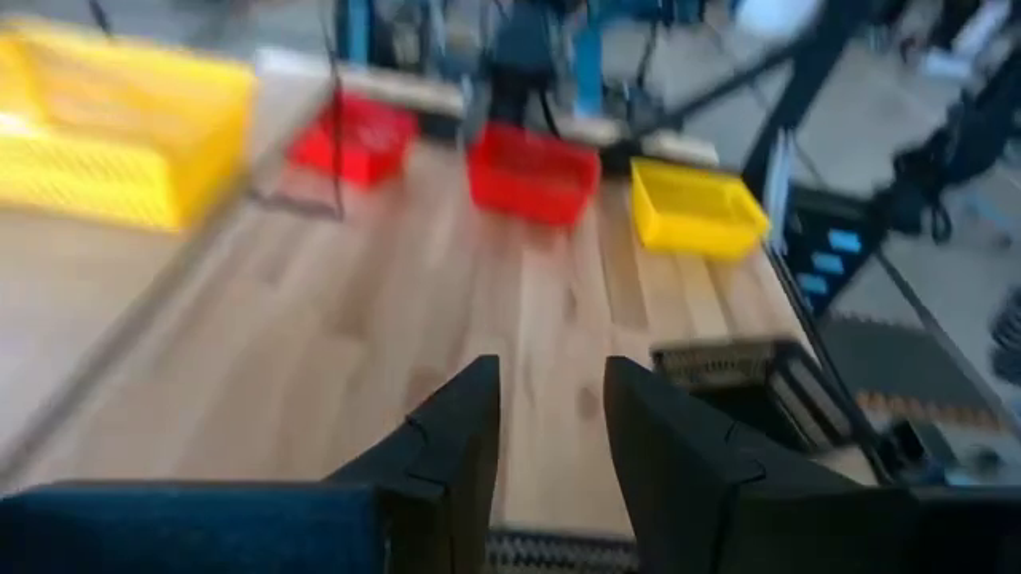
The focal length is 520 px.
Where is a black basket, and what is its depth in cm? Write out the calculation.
Location: (756, 377)
Edge pixels: (700, 344), (852, 428)
Apparent size = √((852 - 700)² + (428 - 344)²) = 174 px
Real size ≈ 15.3 cm
Distance = focal length × real size / apparent size = 520 × 15.3 / 174 = 45.7 cm
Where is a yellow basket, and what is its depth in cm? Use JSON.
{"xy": [125, 110], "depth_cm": 33.0}
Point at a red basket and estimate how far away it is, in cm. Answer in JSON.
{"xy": [551, 161], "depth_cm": 66.2}
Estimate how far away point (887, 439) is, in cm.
43.3
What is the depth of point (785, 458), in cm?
6.5
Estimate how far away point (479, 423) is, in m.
0.075
